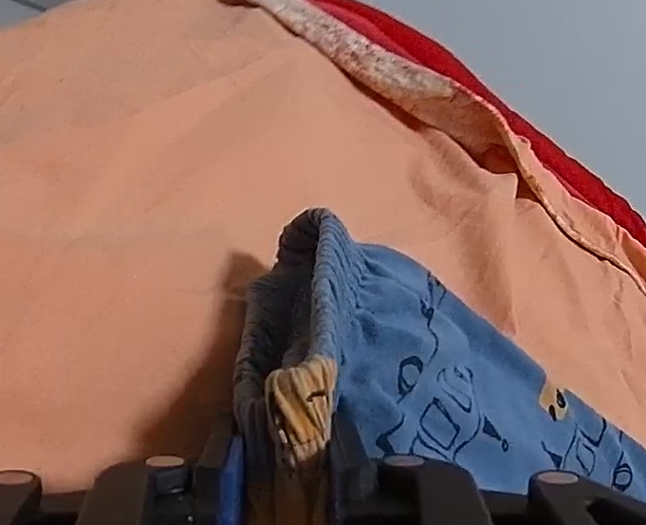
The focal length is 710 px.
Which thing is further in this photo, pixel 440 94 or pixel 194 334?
pixel 440 94

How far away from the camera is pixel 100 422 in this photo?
15.9cm

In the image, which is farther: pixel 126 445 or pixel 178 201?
pixel 178 201

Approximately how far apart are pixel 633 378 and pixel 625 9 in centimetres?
109.0

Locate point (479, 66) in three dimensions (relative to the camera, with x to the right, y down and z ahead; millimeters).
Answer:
(308, -379, 1334)

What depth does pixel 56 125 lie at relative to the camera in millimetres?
229

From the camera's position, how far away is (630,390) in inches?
13.70

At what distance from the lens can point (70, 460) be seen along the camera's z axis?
14.7 centimetres

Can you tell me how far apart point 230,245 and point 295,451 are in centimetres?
11.8

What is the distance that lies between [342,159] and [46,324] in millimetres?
187

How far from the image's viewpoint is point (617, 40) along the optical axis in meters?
1.247

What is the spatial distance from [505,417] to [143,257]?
12.8 centimetres

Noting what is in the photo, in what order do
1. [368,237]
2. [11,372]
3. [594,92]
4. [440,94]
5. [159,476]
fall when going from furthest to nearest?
[594,92], [440,94], [368,237], [11,372], [159,476]

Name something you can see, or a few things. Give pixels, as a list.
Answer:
- elastic waistband (324,268)
- red cover (605,199)

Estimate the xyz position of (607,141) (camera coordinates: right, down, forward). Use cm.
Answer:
(57.6, -24.1, 134.6)

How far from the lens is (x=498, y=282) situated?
0.328 meters

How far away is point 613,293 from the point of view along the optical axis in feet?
1.417

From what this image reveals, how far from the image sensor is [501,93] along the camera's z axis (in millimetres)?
1348
